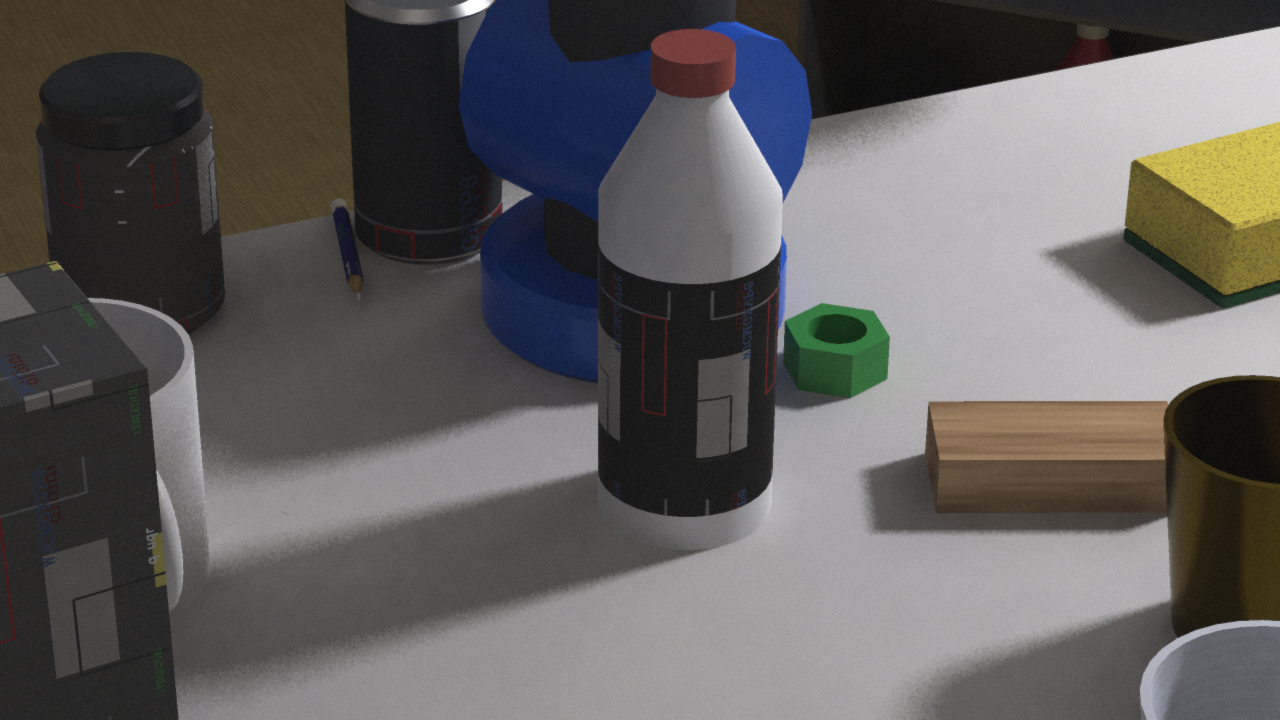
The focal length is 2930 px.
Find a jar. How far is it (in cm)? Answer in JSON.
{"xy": [133, 183], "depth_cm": 118.5}
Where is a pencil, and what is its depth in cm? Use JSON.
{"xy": [347, 245], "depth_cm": 129.4}
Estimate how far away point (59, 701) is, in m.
0.868
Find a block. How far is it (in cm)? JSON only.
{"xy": [1047, 456], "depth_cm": 111.7}
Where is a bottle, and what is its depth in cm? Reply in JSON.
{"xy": [688, 311], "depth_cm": 105.1}
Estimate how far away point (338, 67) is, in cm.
311.3
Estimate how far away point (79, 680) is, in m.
0.868
